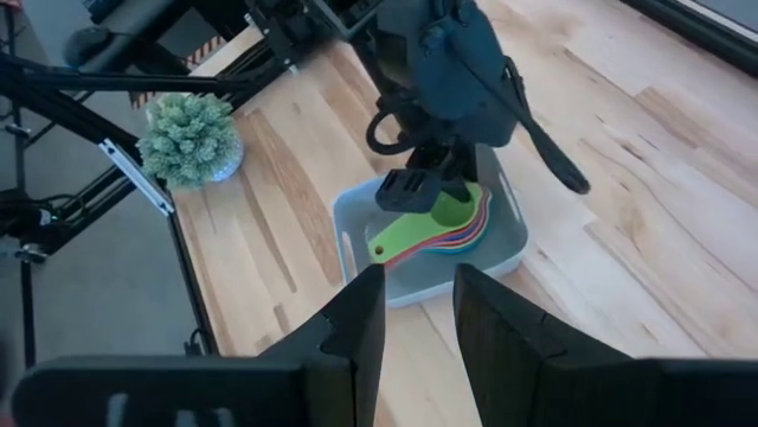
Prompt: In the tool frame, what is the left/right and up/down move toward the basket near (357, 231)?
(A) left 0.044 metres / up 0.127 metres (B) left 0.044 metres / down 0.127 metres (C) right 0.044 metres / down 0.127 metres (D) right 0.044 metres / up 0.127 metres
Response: B

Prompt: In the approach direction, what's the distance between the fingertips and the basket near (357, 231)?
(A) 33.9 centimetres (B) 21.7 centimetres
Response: A

